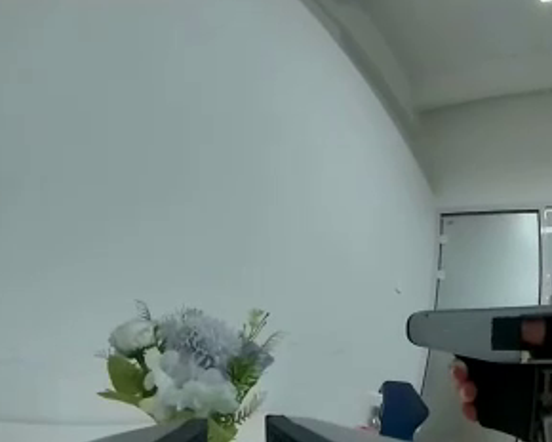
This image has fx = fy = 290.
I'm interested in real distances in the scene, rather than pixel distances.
The spot at pixel (450, 86) lies at a distance from the spot at pixel (490, 296) of about 2.0 m.
The 3D distance between the spot at pixel (101, 328) and the spot at pixel (414, 56) comes to 3.1 m.
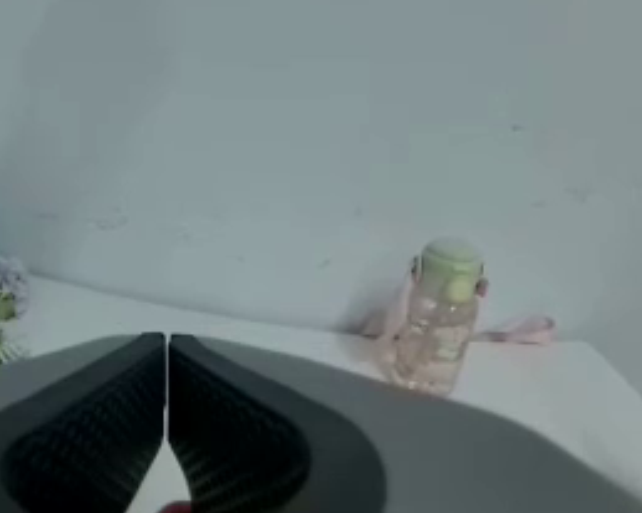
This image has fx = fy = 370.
The spot at pixel (172, 68) lies at a distance from the spot at pixel (263, 330) of about 0.4 m.
The 3D distance between the spot at pixel (412, 127) and the spot at pixel (140, 154) comes to 0.4 m.
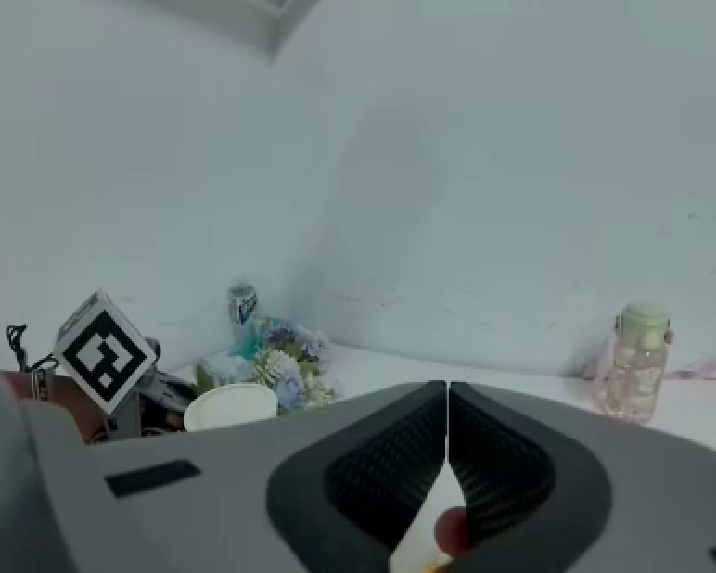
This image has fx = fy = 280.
The spot at pixel (585, 438) lies at a distance from the spot at pixel (631, 286) of about 0.5 m.
The 3D distance between the spot at pixel (581, 4) and the spot at pixel (618, 282) comes to 0.6 m.
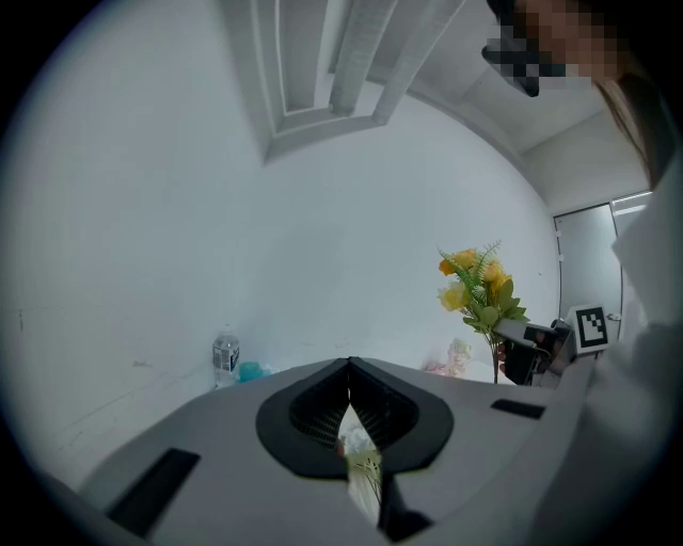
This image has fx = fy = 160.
The spot at pixel (249, 359) lies at a distance from the spot at pixel (331, 336) of about 0.3 m.
The 3D distance between the spot at pixel (424, 276) and the spot at pixel (267, 305) comes to 0.6 m.
